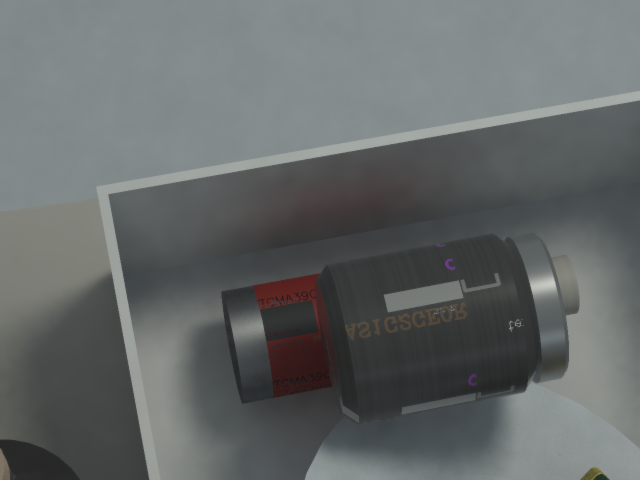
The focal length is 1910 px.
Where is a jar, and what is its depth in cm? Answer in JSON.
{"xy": [441, 325], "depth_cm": 82.8}
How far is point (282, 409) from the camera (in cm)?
96.0
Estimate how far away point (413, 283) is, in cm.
83.4
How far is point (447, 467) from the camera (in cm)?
89.9
